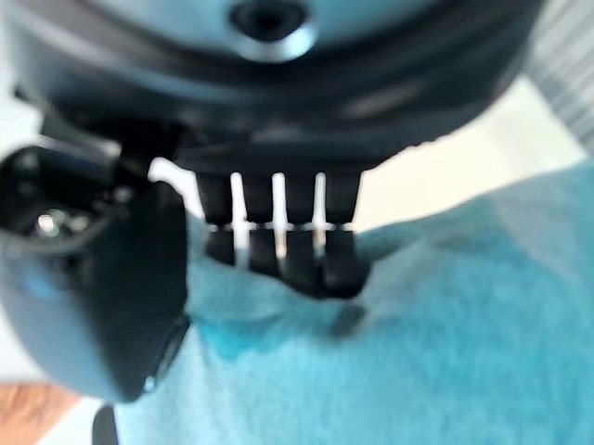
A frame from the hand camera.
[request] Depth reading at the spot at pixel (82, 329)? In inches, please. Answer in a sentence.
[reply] It's about 2.6 inches away.
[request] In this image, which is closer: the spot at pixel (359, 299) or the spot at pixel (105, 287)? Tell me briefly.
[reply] the spot at pixel (105, 287)
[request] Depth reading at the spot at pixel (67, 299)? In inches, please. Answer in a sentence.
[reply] The depth is 2.4 inches.
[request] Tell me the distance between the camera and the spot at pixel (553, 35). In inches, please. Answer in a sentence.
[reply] The depth is 24.9 inches.
